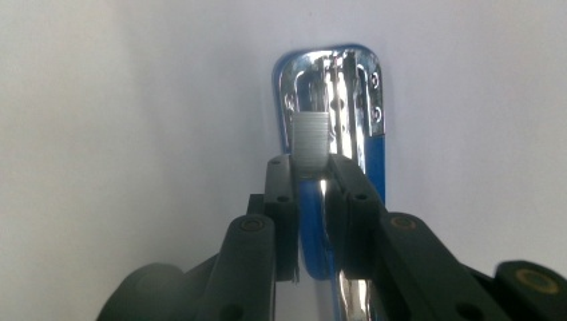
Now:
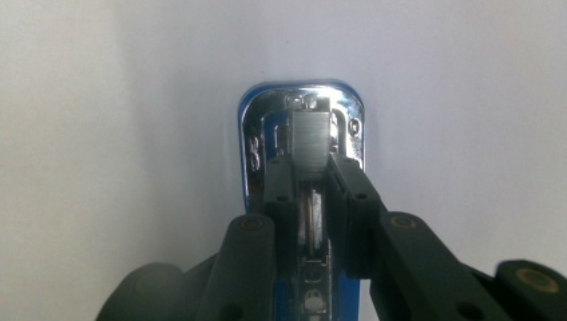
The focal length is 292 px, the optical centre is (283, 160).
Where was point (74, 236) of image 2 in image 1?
[138, 197]
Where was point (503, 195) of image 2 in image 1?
[508, 136]
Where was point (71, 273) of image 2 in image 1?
[138, 229]
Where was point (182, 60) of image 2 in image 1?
[221, 36]
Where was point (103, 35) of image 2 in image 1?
[152, 19]
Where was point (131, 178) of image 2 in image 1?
[183, 143]
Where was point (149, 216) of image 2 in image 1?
[200, 175]
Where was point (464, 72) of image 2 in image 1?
[469, 27]
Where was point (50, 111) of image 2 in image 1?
[111, 90]
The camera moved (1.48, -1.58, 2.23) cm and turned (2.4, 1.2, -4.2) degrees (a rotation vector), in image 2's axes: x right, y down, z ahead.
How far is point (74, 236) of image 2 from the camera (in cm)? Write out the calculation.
Same point in image 1: (138, 197)
Lens distortion: small
Without the rotation = (138, 197) rotated by (-2.4, -1.2, 4.2) degrees = (127, 199)
Parallax in x = 127 - 74 = 53 px
Pixels from centre = 127 - 283 = -156 px
Depth = (focal length · move right - pixels from centre · move ahead) / parallax = (292 · 1.48 - (-156) · 2.23) / 53 = (432.16 - (-347.88)) / 53 = 780.04 / 53 = 14.7 cm
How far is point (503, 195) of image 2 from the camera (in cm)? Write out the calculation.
Same point in image 1: (508, 136)
Lens distortion: small
Without the rotation = (508, 136) rotated by (-2.4, -1.2, 4.2) degrees = (499, 165)
Parallax in y = 165 - 195 = -30 px
Pixels from centre = 165 - 160 = 5 px
Depth = (focal length · move down - pixels from centre · move ahead) / parallax = (292 · (-1.58) - 5 · 2.23) / (-30) = (-461.36 - 11.15) / (-30) = -472.51 / (-30) = 15.8 cm
